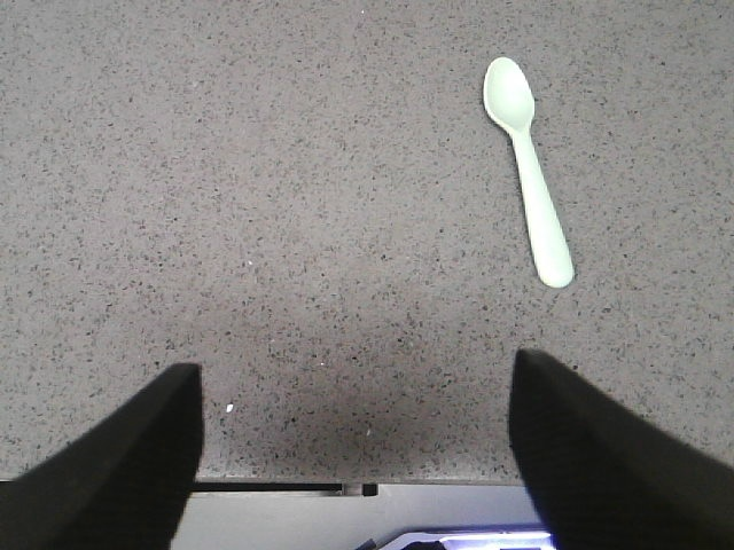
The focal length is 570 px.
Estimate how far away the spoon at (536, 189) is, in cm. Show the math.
Real span ≈ 15.7 cm
Edge pixels: (495, 59), (567, 285)
Apparent span = √((567 - 495)² + (285 - 59)²) = 237 px
Distance from the camera = focal length · real span / apparent span = 570 · 15.7 / 237 = 37.8 cm
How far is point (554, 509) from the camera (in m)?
0.101
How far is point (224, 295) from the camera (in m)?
0.337
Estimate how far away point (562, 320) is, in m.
0.338
